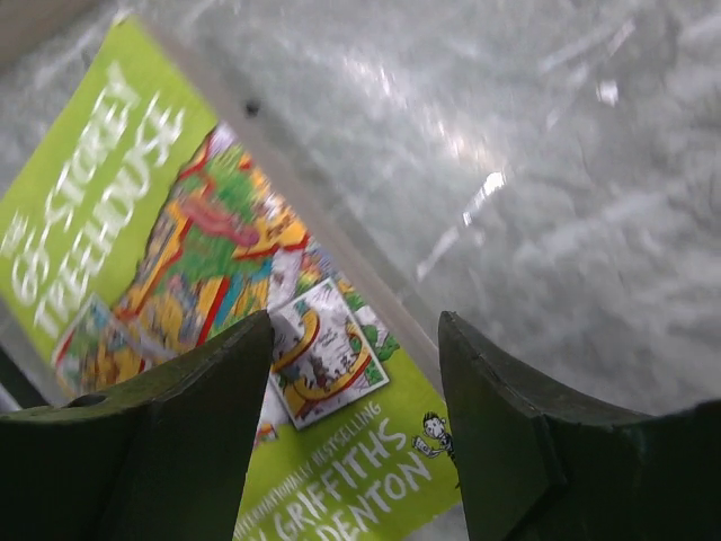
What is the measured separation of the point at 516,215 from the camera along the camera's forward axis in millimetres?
150

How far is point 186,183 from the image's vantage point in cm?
15.5

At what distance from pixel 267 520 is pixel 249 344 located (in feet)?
0.251

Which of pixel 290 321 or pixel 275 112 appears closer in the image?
pixel 290 321

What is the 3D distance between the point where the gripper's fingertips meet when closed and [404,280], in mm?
27

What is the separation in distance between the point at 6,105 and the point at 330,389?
21.6cm

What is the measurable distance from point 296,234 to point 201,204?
0.037 meters

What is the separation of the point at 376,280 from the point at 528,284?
54 millimetres

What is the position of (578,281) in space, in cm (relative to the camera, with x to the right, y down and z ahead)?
(6.9, 0.4, 14.6)

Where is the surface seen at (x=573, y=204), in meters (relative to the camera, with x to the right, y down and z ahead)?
(0.067, -0.021, 0.145)

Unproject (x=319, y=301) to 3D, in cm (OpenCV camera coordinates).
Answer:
(-1.6, 1.1, 14.5)

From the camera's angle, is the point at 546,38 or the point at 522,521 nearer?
the point at 522,521

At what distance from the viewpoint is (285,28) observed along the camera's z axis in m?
0.171

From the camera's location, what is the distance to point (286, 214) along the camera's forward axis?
0.483ft

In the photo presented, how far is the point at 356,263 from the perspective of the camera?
0.166 metres

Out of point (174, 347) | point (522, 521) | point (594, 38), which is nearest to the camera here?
point (522, 521)

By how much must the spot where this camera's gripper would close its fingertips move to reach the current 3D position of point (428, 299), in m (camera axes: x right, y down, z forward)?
(0.027, -0.007, 0.011)

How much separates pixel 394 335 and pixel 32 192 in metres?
0.156

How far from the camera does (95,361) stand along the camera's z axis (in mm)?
171

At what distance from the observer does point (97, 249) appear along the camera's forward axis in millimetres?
167

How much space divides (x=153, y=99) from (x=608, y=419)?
0.168 metres

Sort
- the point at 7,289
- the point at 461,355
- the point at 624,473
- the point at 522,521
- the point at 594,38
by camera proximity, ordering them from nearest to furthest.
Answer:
the point at 624,473, the point at 522,521, the point at 461,355, the point at 594,38, the point at 7,289

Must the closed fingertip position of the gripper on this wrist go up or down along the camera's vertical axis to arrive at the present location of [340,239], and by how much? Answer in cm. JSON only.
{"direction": "up", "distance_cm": 2.9}

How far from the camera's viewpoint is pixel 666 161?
0.448 feet

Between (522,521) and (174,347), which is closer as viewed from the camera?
(522,521)

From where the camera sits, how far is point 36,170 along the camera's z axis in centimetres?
17.4

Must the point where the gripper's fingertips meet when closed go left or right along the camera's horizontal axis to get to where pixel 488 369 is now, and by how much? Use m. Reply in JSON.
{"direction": "right", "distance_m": 0.030}
